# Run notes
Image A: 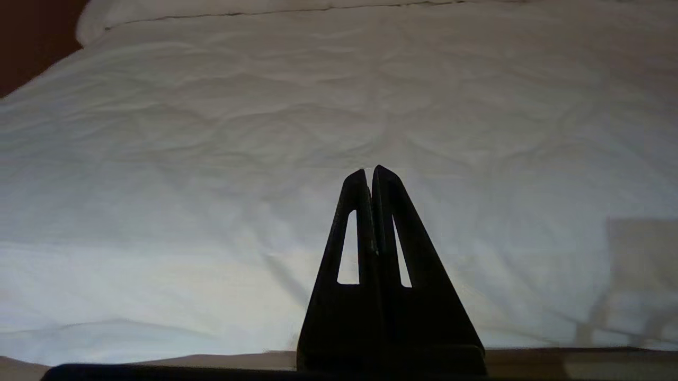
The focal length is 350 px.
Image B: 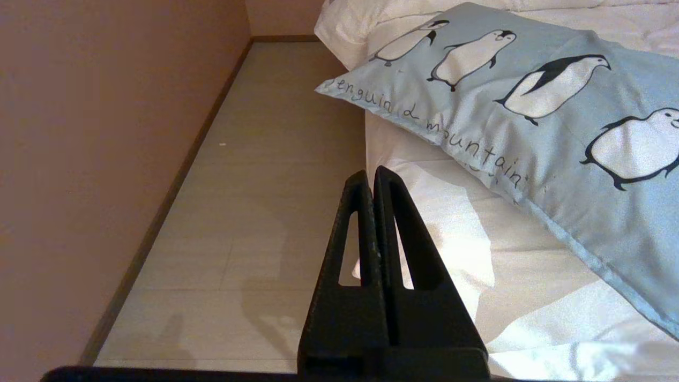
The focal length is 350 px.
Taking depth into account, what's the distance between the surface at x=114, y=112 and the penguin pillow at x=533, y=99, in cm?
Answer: 104.9 cm.
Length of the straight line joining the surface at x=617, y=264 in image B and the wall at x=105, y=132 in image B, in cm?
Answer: 112.0 cm.
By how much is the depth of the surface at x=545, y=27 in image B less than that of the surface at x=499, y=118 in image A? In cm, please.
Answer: 13.7 cm.
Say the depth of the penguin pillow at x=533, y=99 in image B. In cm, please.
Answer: 39.5 cm.
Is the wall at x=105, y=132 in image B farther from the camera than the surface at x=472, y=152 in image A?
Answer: Yes.
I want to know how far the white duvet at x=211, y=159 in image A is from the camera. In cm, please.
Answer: 53.0 cm.
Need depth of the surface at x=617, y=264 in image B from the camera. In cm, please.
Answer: 31.5 cm.
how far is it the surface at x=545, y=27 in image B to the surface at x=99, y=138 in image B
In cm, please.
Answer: 103.1 cm.
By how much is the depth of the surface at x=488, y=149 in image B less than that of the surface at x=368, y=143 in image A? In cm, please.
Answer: 13.1 cm.
